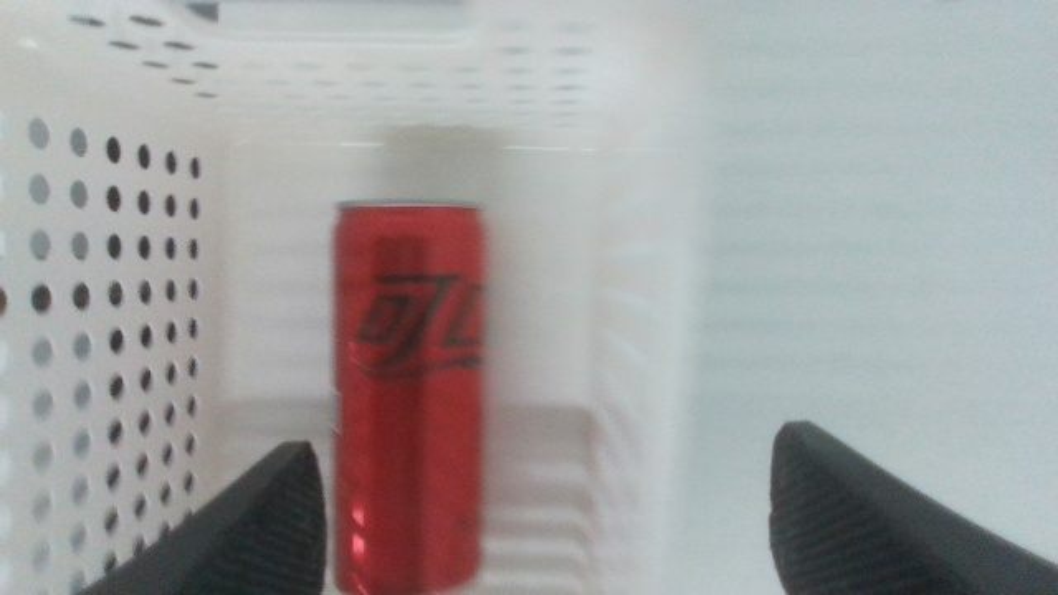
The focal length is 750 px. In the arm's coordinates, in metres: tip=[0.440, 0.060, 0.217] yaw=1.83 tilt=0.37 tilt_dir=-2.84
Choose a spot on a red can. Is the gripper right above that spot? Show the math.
Red can: at (409, 270)
Going straight down, the gripper lands at: (550, 377)
Gap right in the picture ≈ -0.045 m
Gap up in the picture ≈ 0.042 m
Picture right, in the arm's axes = (cos(yaw), sin(yaw)) = (cos(1.83), sin(1.83)) = (-0.256, 0.967)
Picture up, in the arm's axes = (-sin(yaw), cos(yaw)) = (-0.967, -0.256)
Move = gap right * picture right + gap up * picture up = -0.045 * (-0.256, 0.967) + 0.042 * (-0.967, -0.256) = (-0.029, -0.054) m
Goal = tip + move = (0.440, 0.060) + (-0.029, -0.054) = (0.411, 0.006) m
Distance to move = sqrt((-0.029)^2 + (-0.054)^2) = 0.061 m
Lined up (within 0.02 m)? 0.061 >= 0.02, so no
